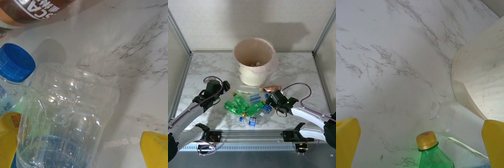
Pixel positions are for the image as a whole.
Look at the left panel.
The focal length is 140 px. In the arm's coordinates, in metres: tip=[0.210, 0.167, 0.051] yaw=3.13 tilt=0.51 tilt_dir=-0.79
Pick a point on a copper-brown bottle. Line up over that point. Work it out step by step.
Copper-brown bottle: pixel (18, 10)
Going straight down, the gripper lands at: (94, 119)
Error right in the picture ≈ -0.048 m
Error up in the picture ≈ 0.091 m
Picture right, in the arm's axes = (cos(yaw), sin(yaw)) = (cos(3.13), sin(3.13)) = (-1.000, 0.012)
Picture up, in the arm's axes = (-sin(yaw), cos(yaw)) = (-0.012, -1.000)
Move = error right × picture right + error up × picture up = -0.048 × (-1.000, 0.012) + 0.091 × (-0.012, -1.000) = (0.047, -0.092) m
Target = tip + move = (0.210, 0.167) + (0.047, -0.092) = (0.257, 0.075) m
Length of the move = √(0.047² + (-0.092)²) = 0.103 m
Lined up to begin with (within 0.02 m)? 0.103 ≥ 0.02, so no
